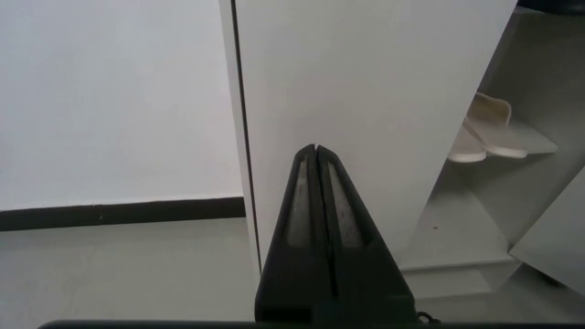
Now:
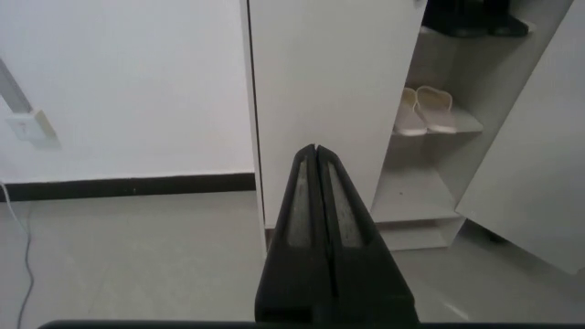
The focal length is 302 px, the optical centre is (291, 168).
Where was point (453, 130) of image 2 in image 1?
[522, 153]
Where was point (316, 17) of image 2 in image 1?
out of view
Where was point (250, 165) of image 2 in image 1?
[239, 187]
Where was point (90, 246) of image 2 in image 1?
[39, 294]
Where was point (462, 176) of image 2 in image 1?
[518, 210]
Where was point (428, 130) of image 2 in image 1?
[487, 153]
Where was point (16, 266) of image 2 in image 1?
out of view
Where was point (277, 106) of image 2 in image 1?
[274, 127]
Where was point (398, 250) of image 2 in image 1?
[429, 298]
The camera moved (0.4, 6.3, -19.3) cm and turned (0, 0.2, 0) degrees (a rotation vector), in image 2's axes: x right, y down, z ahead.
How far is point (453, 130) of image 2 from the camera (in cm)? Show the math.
Match in image 1: (522, 153)
Lens distortion: small
Corrected for the turn = (522, 153) rotated by (0, -0.2, 0) degrees = (520, 153)
Parallax in x = 520 - 453 = 67 px
Pixels from centre = 520 - 291 = 229 px
Depth = (focal length * move right - pixels from centre * move ahead) / parallax = (302 * 0.4 - 229 * (-19.3)) / 67 = (120.8 - (-4419.7)) / 67 = 4540.5 / 67 = 67.8 cm
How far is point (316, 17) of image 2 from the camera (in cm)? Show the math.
Match in image 1: out of view, so can't triangulate
Depth by eye: about 44.7 cm
